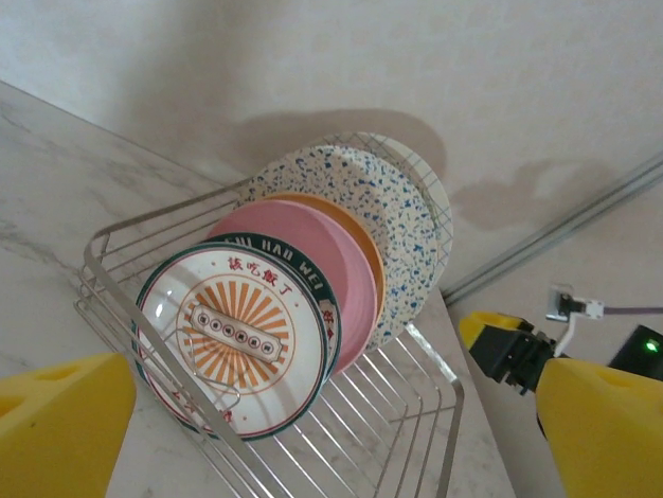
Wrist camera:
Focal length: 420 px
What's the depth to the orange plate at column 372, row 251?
I'd estimate 42.3 cm.

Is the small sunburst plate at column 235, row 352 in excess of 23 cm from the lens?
Yep.

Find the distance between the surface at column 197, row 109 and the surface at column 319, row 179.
Approximately 19.5 cm.

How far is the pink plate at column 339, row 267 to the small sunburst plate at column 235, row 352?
~12.6 cm

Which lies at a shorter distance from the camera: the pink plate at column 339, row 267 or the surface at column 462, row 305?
The pink plate at column 339, row 267 is closer.

